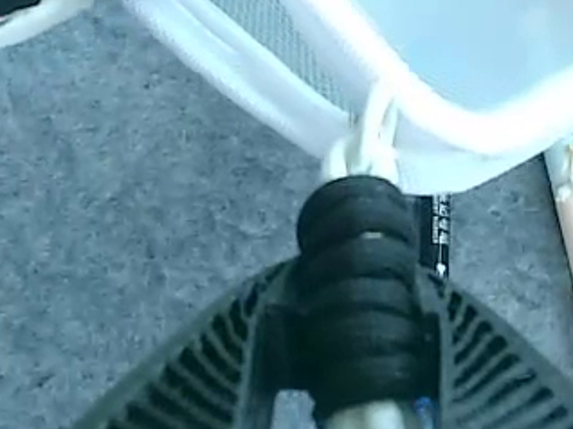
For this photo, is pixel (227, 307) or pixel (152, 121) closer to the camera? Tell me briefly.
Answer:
Closer: pixel (227, 307)
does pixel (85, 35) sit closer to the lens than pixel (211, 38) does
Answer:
no
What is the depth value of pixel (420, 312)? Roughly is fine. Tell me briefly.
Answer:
Approximately 11 cm.
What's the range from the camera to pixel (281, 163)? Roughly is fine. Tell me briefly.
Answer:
28 cm or so.
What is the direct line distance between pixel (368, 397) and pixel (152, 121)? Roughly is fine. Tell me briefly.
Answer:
Estimated: 19 cm.
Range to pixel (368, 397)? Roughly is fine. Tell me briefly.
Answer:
Around 11 cm.
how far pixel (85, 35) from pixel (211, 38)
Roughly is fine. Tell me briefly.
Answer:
About 13 cm.
